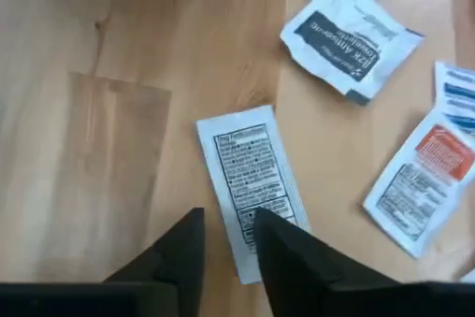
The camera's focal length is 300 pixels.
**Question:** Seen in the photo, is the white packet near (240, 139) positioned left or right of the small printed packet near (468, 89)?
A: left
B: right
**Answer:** A

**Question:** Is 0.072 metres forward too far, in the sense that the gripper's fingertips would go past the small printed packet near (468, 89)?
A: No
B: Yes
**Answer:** B

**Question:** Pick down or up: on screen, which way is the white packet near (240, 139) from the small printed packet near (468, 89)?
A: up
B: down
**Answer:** B

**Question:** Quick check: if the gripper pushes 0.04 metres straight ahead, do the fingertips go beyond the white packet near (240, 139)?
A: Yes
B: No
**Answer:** A

